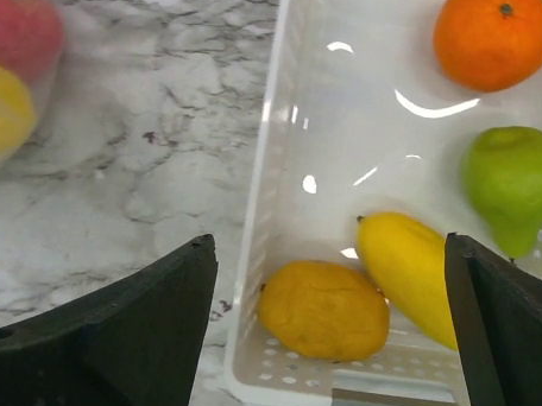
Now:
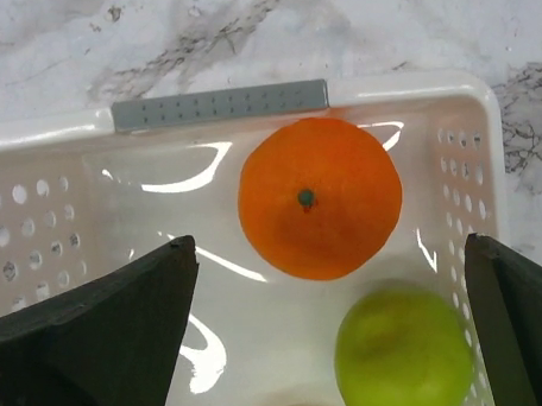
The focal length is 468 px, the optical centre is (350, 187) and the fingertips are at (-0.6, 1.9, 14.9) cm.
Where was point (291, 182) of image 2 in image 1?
out of view
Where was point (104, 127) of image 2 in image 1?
out of view
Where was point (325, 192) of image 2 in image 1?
[517, 12]
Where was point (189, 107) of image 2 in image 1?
out of view
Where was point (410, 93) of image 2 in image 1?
out of view
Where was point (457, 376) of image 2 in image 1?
out of view
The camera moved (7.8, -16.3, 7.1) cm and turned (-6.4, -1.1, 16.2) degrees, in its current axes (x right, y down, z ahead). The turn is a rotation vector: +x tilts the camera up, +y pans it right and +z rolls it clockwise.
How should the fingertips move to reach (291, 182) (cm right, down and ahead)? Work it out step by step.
Match in image 1: out of view, so can't triangulate
Estimated depth ≈ 19.1 cm
Right of the camera = (x - centre x) · depth / focal length = (291 - 350) · 19.1 / 468 = -2.4 cm
Down from the camera = (y - centre y) · depth / focal length = (182 - 187) · 19.1 / 468 = -0.2 cm
Offset = (right, down, depth) - fingertips = (-2.4, -0.2, 19.1) - (-0.6, 1.9, 14.9) = (-1.8, -2.1, 4.2) cm
Between the fingers? no
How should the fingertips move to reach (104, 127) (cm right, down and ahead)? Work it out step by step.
Match in image 1: out of view, so can't triangulate
Estimated depth ≈ 17.0 cm
Right of the camera ≈ -9.1 cm
Down from the camera ≈ -2.2 cm
Offset = (right, down, depth) - fingertips = (-9.1, -2.2, 17.0) - (-0.6, 1.9, 14.9) = (-8.5, -4.1, 2.1) cm
Between the fingers? no
